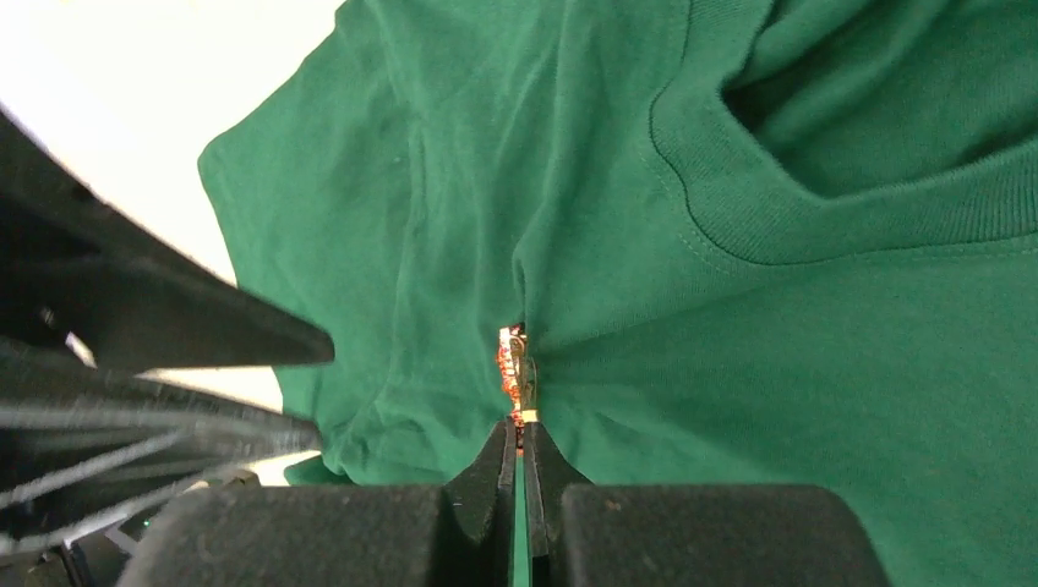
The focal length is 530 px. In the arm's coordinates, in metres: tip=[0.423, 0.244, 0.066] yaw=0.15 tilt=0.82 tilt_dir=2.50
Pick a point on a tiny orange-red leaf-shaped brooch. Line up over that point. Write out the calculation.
Tiny orange-red leaf-shaped brooch: at (517, 366)
Where the gripper would land: (598, 386)
Gap right in the image ≈ -0.012 m
Gap up in the image ≈ 0.013 m
Image right, in the arm's axes = (cos(yaw), sin(yaw)) = (cos(0.15), sin(0.15)) = (0.989, 0.149)
Image up, in the arm's axes = (-sin(yaw), cos(yaw)) = (-0.149, 0.989)
Move = gap right × image right + gap up × image up = -0.012 × (0.989, 0.149) + 0.013 × (-0.149, 0.989) = (-0.014, 0.011) m
New position = tip + move = (0.423, 0.244) + (-0.014, 0.011) = (0.409, 0.255) m
Length of the move = √((-0.014)² + 0.011²) = 0.018 m
Already lined up (within 0.02 m)? 0.018 < 0.02, so yes
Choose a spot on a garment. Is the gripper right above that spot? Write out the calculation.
Garment: at (704, 182)
Where the gripper would land: (598, 386)
Gap right in the image ≈ 0.036 m
Gap up in the image ≈ 0.067 m
Image right, in the arm's axes = (cos(yaw), sin(yaw)) = (cos(0.15), sin(0.15)) = (0.989, 0.149)
Image up, in the arm's axes = (-sin(yaw), cos(yaw)) = (-0.149, 0.989)
Move = gap right × image right + gap up × image up = 0.036 × (0.989, 0.149) + 0.067 × (-0.149, 0.989) = (0.026, 0.072) m
New position = tip + move = (0.423, 0.244) + (0.026, 0.072) = (0.449, 0.316) m
Length of the move = √(0.026² + 0.072²) = 0.077 m
Lined up (within 0.02 m)? 0.077 ≥ 0.02, so no
